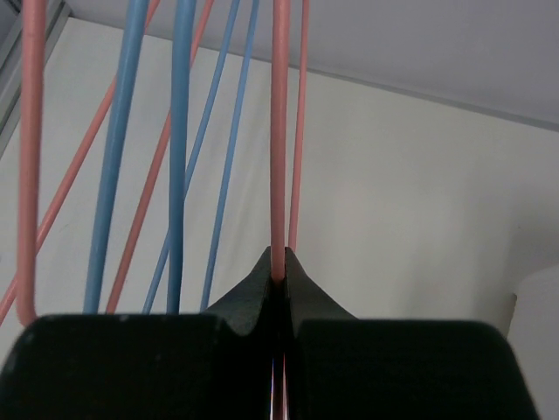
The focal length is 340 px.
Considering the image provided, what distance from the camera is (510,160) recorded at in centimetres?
50.6

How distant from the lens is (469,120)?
0.525 meters

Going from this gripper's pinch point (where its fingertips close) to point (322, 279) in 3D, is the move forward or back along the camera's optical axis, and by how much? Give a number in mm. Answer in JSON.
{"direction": "forward", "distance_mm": 290}

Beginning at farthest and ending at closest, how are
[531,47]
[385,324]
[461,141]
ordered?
[461,141] → [531,47] → [385,324]

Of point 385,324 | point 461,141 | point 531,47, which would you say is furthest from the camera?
point 461,141

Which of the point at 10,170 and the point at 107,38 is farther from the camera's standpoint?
the point at 107,38

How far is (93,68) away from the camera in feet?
1.730

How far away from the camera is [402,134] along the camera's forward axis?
1.680 ft

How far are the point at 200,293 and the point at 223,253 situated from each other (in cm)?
5.8

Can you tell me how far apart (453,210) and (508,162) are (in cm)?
12.4

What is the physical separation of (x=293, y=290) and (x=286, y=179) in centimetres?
39.1

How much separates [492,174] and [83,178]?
58.6cm

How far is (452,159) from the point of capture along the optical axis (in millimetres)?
502

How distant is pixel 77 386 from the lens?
30mm

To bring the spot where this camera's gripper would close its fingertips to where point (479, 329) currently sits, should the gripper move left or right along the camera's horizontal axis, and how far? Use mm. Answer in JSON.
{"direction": "right", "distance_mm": 20}

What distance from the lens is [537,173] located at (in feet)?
1.643

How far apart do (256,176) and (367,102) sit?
21.0 cm

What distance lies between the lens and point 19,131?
0.492 meters

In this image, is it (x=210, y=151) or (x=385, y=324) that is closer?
(x=385, y=324)

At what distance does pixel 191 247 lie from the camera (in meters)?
0.447

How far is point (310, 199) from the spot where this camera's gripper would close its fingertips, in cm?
32.8

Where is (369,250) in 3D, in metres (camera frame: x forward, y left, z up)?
(0.454, -0.114, -0.050)

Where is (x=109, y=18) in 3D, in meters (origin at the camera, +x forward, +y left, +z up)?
(0.552, 0.284, 0.316)

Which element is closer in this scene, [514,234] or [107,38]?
[514,234]

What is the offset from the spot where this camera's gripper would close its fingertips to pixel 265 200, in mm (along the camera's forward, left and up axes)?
(320, 23, 33)

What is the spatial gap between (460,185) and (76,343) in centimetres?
53.7

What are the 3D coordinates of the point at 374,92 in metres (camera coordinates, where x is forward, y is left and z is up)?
(0.532, -0.142, 0.188)
